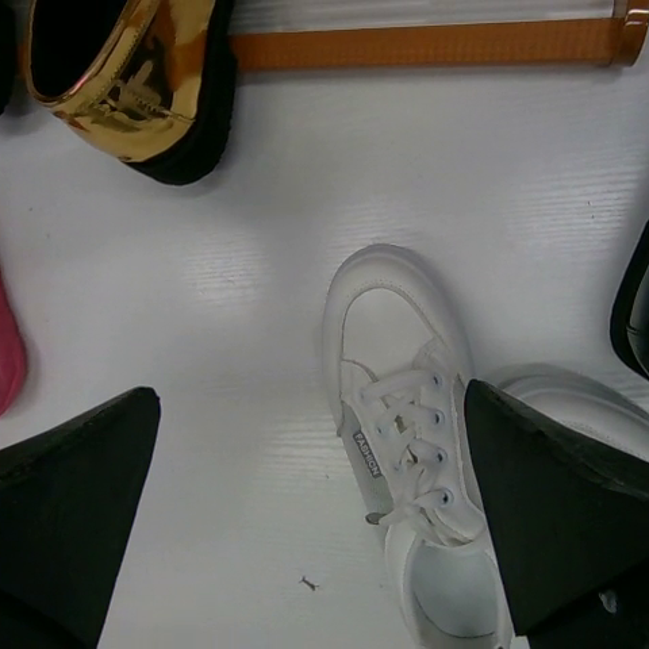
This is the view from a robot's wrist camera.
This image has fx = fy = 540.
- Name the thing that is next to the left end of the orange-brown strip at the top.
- A shiny gold shoe with a black sole is next to the left end of the strip.
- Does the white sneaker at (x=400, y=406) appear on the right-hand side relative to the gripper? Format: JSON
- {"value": true}
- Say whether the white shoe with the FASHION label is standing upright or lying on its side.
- standing upright
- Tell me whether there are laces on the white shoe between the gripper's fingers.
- yes, there are
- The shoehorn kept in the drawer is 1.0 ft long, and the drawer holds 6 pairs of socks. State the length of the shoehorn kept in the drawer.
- The shoehorn is 1.0 ft long.
